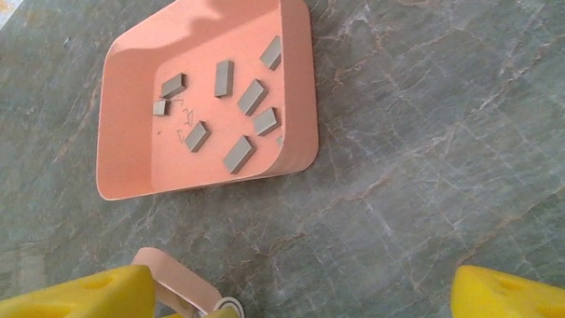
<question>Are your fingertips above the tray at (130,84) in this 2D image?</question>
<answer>no</answer>
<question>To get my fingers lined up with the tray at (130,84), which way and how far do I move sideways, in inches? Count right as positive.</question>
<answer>-5.7</answer>
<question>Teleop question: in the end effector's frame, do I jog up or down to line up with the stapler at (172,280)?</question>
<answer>down</answer>
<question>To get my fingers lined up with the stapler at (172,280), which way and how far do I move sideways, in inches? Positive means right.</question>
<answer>-2.9</answer>
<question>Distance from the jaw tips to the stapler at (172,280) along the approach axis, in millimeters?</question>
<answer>80</answer>
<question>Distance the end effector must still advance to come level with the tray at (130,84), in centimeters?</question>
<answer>23.1</answer>
